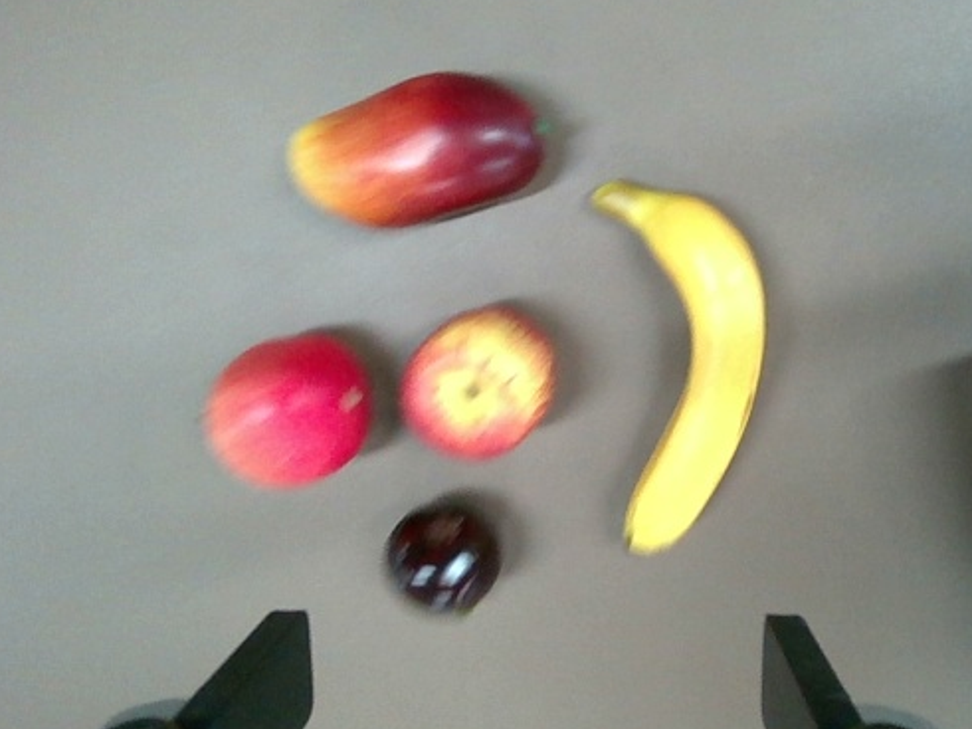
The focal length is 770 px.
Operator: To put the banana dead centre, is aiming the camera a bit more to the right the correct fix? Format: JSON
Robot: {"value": "yes"}
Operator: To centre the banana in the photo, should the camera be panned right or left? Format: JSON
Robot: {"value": "right"}
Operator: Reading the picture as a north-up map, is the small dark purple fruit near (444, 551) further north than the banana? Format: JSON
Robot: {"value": "no"}
